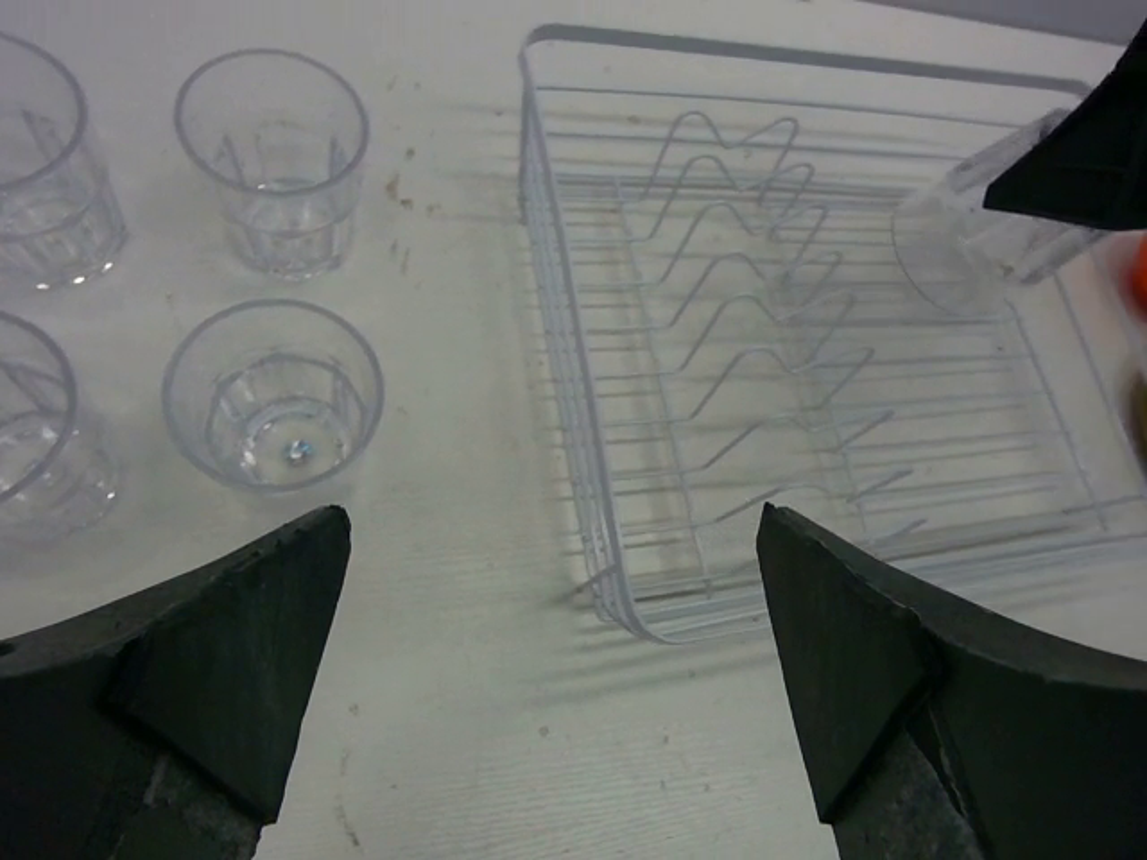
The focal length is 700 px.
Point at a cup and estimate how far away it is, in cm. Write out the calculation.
Location: (273, 124)
Opposite edges: (219, 190), (366, 117)
Size in the image = sqrt((366 - 219)^2 + (190 - 117)^2) = 164 px
Real size ≈ 7.7 cm
Distance from the camera = focal length * real size / size in the image = 700 * 7.7 / 164 = 32.9 cm
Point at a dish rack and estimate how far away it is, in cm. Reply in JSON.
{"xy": [750, 357], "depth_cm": 45.5}
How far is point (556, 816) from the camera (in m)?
0.34
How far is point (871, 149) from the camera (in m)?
0.55
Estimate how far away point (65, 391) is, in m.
0.30
